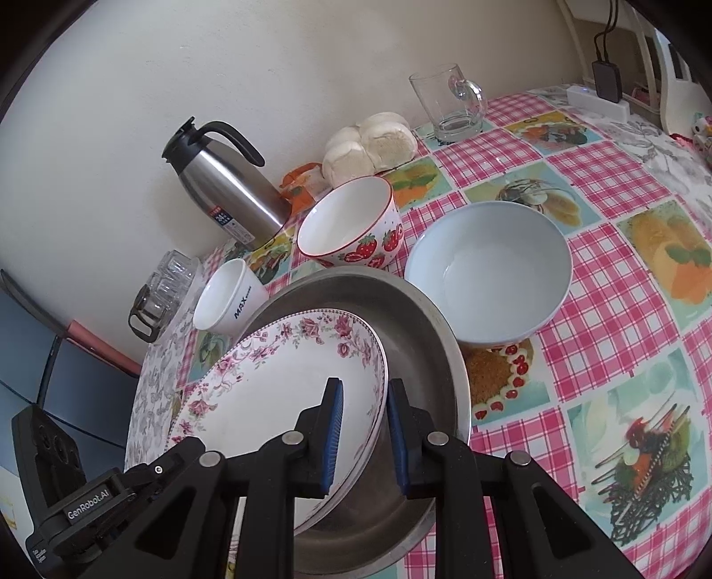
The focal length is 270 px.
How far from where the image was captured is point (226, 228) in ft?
1.449

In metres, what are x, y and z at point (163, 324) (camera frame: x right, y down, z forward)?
(-0.523, 0.028, 0.586)

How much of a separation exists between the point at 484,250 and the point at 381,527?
201mm

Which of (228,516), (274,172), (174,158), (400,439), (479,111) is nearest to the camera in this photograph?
(228,516)

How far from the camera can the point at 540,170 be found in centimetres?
22.9

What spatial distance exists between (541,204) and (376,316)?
0.201m

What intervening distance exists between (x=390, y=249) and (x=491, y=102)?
408mm

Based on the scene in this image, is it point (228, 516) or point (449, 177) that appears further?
point (449, 177)

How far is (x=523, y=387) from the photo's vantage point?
0.515 ft

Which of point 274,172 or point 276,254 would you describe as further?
point 274,172

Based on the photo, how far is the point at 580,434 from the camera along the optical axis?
0.118m

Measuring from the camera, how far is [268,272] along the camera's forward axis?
0.408 metres

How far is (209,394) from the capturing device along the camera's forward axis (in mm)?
201

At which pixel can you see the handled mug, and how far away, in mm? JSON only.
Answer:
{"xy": [449, 101], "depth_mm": 287}

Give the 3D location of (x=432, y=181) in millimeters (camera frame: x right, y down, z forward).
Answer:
(90, -168, 309)

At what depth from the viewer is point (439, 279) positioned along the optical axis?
0.198 metres

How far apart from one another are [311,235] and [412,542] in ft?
0.944

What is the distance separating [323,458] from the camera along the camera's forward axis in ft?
0.235
